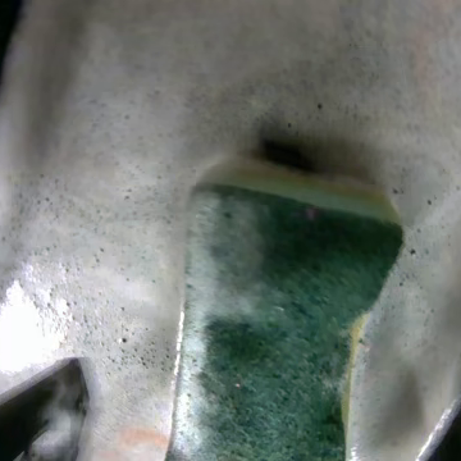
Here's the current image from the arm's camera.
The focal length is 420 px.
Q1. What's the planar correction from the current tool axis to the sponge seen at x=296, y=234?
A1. Right: 0.5 centimeters, up: 3.2 centimeters

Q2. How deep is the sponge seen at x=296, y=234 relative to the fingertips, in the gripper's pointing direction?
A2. 0.9 centimeters

